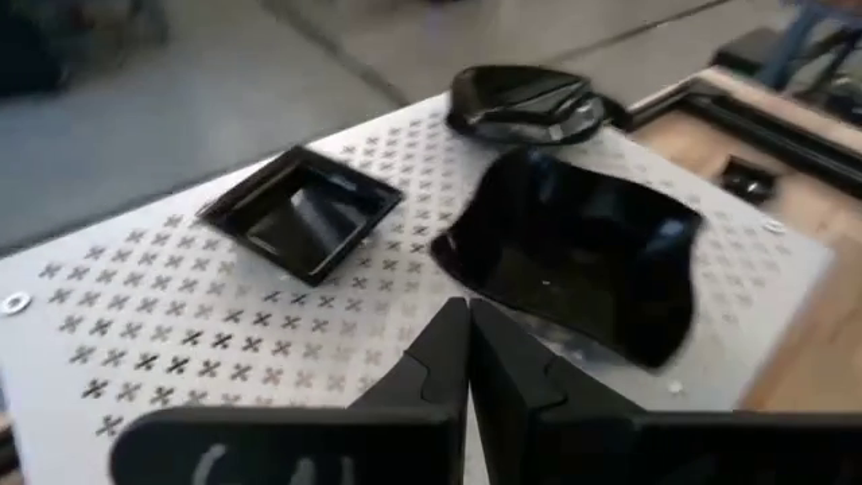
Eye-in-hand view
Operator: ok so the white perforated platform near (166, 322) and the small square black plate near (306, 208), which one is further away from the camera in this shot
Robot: the small square black plate
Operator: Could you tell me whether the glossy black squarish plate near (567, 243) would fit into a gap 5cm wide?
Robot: no
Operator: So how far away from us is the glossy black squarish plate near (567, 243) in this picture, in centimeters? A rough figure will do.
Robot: 20cm
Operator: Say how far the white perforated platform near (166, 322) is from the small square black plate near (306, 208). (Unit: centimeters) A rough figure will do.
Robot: 7cm
